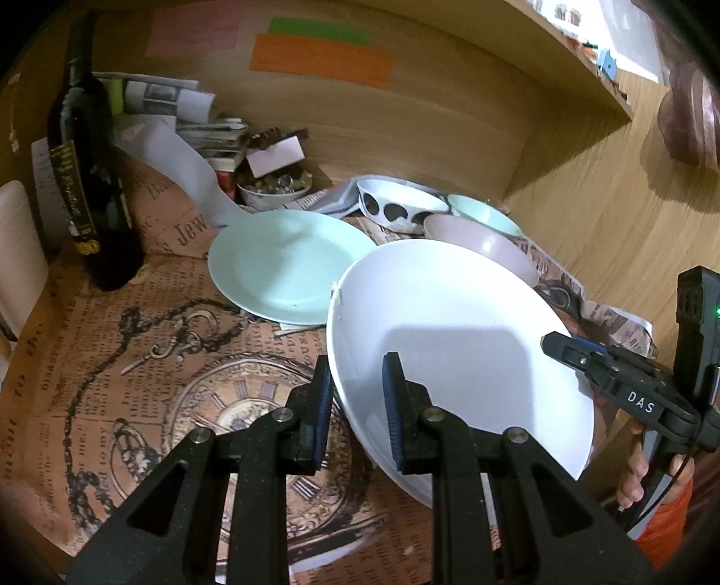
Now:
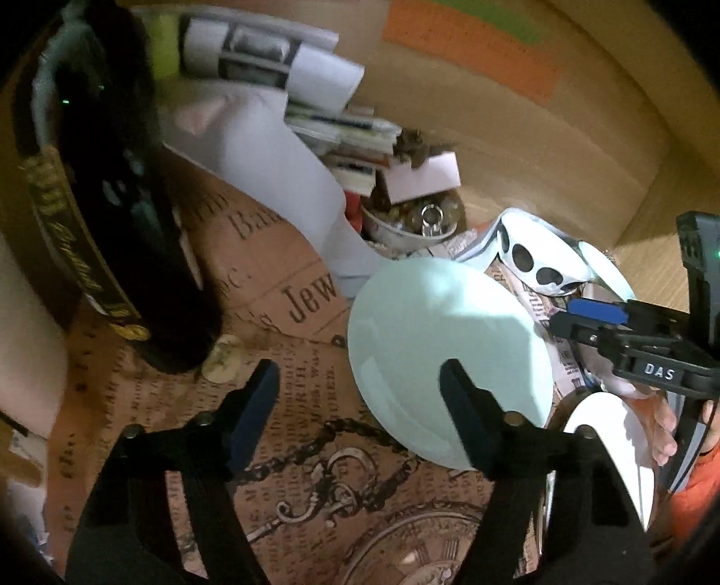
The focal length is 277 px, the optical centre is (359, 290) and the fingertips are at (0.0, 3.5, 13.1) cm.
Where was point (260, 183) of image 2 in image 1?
[163, 166]
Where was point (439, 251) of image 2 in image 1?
[293, 205]
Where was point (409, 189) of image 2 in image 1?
[266, 166]
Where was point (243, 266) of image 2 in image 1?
[153, 214]
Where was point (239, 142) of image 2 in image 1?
[153, 145]
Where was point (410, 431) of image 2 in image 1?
[247, 302]
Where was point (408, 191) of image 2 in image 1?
[265, 167]
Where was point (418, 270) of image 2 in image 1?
[272, 217]
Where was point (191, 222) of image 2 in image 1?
[127, 192]
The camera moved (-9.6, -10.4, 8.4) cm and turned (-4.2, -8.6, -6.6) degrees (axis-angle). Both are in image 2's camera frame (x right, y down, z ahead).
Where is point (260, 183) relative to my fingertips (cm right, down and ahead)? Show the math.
Match in image 1: (163, 166)
Lens distortion: too large to triangulate
Depth ≈ 14.3 cm
Right of the camera ≈ -5.7 cm
Down from the camera ≈ -6.1 cm
Offset = (right, down, depth) − fingertips = (-5.7, -6.1, 14.3) − (0.0, 3.5, 13.1) = (-5.7, -9.6, 1.2) cm
Is that point where the fingertips would close? no
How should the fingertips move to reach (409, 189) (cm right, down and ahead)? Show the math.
Match in image 1: (266, 166)
Lens distortion: too large to triangulate
Depth ≈ 23.4 cm
Right of the camera ≈ 4.4 cm
Down from the camera ≈ -9.1 cm
Offset = (right, down, depth) − fingertips = (4.4, -9.1, 23.4) − (0.0, 3.5, 13.1) = (4.4, -12.6, 10.3) cm
Is that point where the fingertips would close? no
